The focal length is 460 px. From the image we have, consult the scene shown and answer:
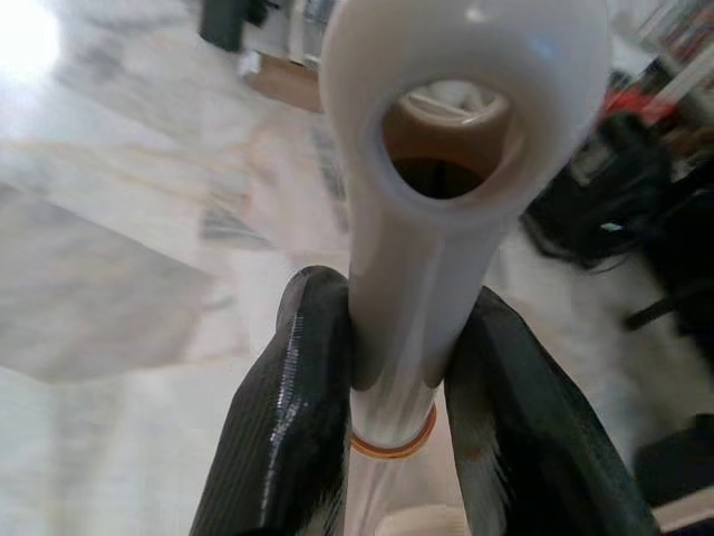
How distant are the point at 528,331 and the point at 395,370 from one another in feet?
0.079

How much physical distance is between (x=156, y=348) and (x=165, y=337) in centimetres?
2.4

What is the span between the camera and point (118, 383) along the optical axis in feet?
2.453

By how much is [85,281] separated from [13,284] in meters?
0.107

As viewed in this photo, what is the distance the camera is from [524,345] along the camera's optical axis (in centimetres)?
6.8

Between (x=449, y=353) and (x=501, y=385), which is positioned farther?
(x=449, y=353)

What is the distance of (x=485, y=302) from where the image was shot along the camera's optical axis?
0.080 m

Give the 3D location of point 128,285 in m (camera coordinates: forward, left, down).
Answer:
(0.822, 0.427, 0.034)

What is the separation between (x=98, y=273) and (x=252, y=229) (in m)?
0.311

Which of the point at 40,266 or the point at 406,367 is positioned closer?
the point at 406,367

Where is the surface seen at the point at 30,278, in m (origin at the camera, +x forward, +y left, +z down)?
(0.778, 0.575, 0.021)

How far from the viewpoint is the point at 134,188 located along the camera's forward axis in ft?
3.045

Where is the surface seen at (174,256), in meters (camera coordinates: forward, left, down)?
(0.882, 0.369, -0.020)

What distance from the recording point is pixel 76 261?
2.661 ft

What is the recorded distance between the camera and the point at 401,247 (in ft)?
0.204

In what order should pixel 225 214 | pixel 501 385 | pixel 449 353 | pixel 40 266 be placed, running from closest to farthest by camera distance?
pixel 501 385 → pixel 449 353 → pixel 40 266 → pixel 225 214

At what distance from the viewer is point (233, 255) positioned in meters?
0.938

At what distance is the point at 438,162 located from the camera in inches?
2.47

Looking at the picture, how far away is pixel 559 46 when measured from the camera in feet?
0.176

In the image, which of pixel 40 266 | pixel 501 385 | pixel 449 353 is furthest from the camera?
pixel 40 266

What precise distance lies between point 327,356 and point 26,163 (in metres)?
1.045

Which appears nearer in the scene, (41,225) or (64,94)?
(41,225)

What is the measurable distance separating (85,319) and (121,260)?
12.3cm
